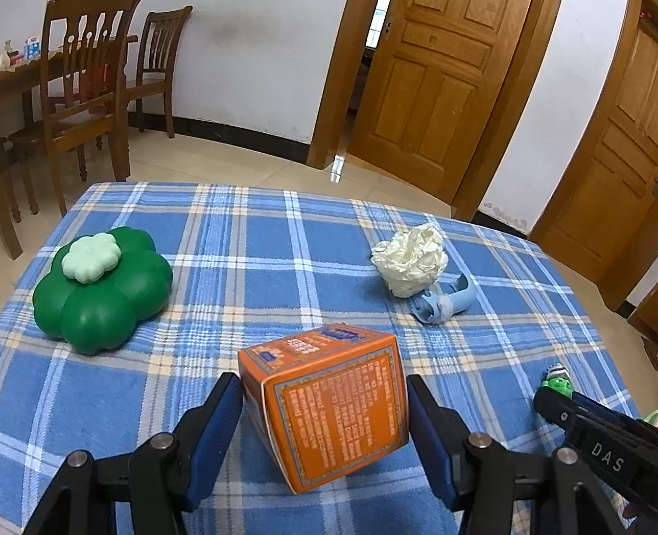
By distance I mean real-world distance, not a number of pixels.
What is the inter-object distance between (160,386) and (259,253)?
120mm

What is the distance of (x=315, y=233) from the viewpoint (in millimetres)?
259

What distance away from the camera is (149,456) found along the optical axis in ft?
0.195

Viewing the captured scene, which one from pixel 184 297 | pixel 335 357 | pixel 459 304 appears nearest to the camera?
pixel 335 357

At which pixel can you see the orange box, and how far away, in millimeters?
(329, 407), 87 millimeters

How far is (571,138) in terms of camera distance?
1.147 m

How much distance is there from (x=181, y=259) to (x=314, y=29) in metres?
1.616

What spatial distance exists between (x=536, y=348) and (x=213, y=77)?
1994 millimetres

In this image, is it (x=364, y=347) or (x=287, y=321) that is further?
(x=287, y=321)

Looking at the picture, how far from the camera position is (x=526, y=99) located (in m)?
1.145

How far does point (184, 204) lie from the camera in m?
0.255

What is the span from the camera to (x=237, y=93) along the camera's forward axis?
1.589 meters

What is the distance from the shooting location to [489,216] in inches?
61.79

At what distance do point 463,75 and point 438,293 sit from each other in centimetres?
173.2

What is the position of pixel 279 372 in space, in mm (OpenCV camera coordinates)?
(-14, 29, 84)

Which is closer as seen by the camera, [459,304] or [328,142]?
[459,304]

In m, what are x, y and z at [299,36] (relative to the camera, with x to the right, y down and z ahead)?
(-0.145, -1.211, 1.311)

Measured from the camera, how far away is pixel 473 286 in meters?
0.231
